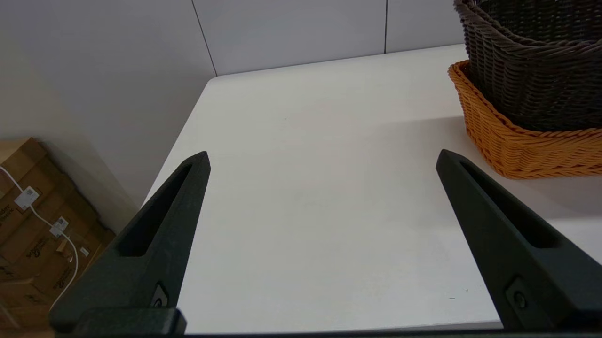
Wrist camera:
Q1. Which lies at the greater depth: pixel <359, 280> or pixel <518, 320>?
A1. pixel <359, 280>

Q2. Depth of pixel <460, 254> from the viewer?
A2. about 30 centimetres

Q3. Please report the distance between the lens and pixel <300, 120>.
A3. about 53 centimetres

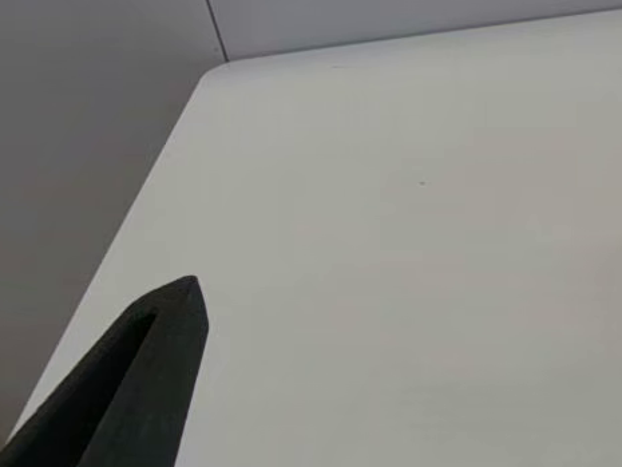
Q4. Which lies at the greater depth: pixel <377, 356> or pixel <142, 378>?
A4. pixel <377, 356>

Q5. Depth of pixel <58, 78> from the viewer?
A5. about 82 centimetres

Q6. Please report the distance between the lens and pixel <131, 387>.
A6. about 10 centimetres

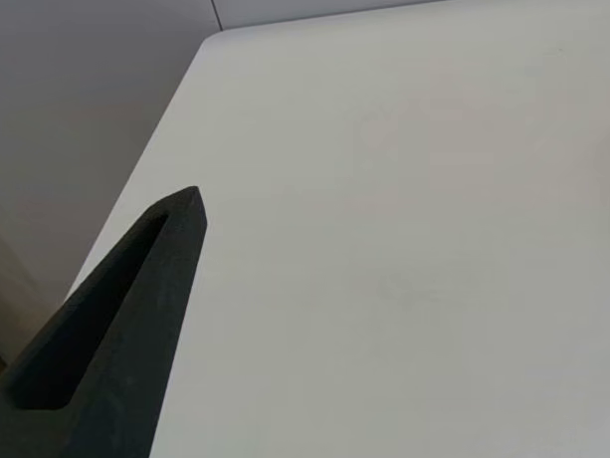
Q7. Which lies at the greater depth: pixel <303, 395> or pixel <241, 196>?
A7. pixel <241, 196>

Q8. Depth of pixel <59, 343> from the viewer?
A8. about 9 centimetres

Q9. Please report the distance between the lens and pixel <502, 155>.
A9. about 47 centimetres

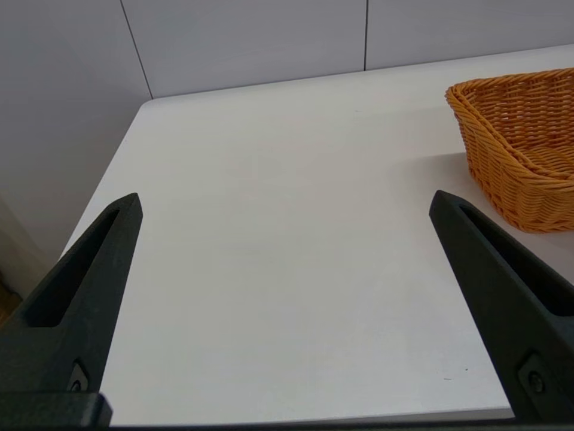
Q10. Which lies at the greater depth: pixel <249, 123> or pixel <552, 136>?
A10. pixel <249, 123>

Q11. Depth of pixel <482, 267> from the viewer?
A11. about 10 centimetres

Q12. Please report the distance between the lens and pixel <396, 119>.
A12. about 58 centimetres

